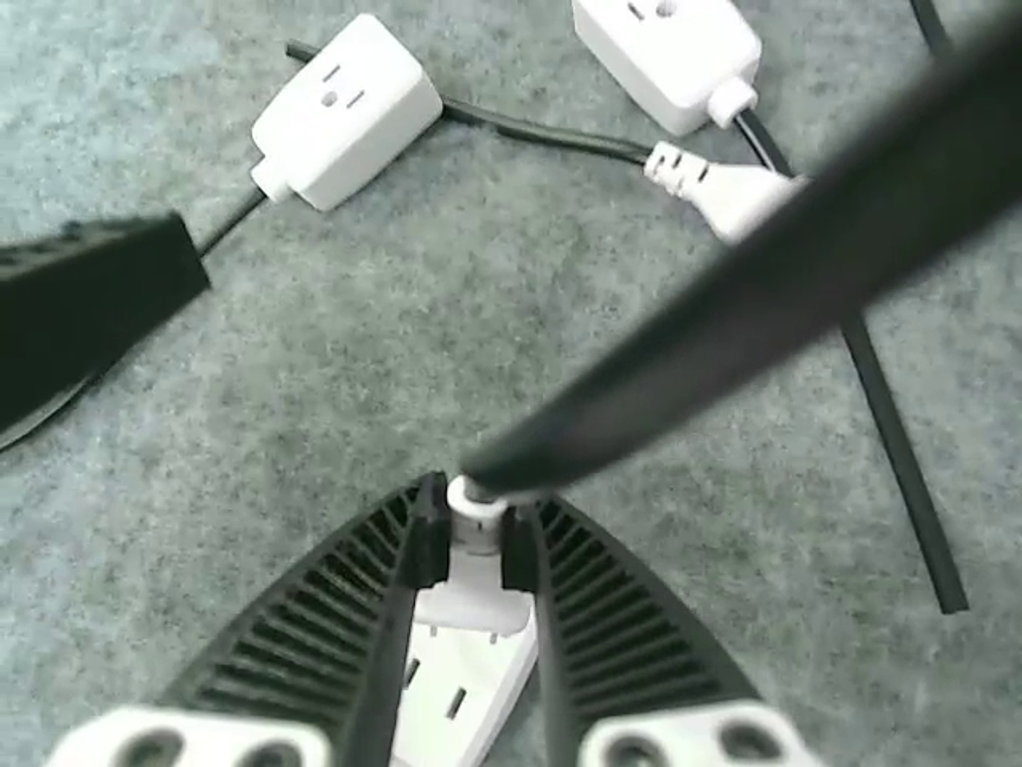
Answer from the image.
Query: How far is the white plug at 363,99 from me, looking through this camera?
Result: 19.8 cm
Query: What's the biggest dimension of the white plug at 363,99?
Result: 5.6 cm
